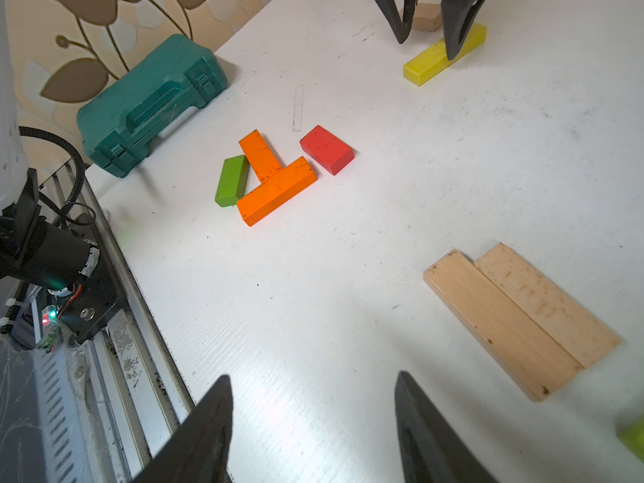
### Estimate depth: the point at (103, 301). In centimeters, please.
around 28.6 centimeters

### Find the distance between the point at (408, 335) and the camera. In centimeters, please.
around 20.0 centimeters

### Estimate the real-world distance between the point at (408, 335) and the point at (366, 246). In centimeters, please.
around 7.6 centimeters

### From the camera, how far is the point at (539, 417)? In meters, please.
around 0.164 meters

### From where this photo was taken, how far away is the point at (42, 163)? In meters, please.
around 0.489 meters

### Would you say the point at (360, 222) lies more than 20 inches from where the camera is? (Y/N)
N

